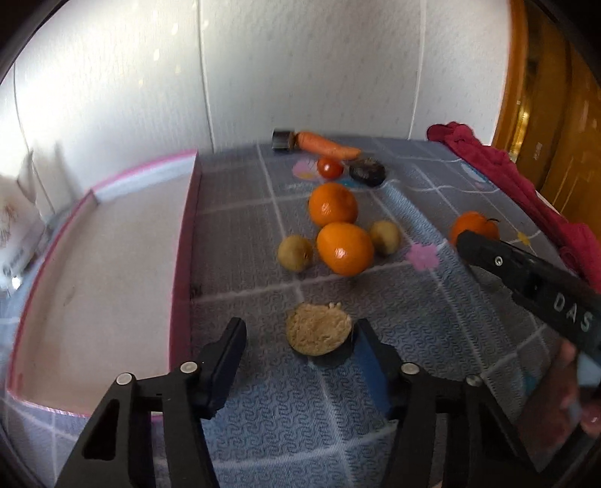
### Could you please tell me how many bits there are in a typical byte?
Eight bits

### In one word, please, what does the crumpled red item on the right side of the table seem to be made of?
Fabric

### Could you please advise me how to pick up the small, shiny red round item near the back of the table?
Gently, without squeezing it

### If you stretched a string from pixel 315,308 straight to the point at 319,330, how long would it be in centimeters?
1.2

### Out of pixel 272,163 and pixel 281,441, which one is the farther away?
pixel 272,163

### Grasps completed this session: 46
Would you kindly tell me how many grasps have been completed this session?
46 grasps

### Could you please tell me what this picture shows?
A black gripper reaches towards a round beige object on a grey-blue tablecloth, with orange fruits, other small produce and a pink-edged white tray nearby.

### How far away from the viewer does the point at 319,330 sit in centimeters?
10.6

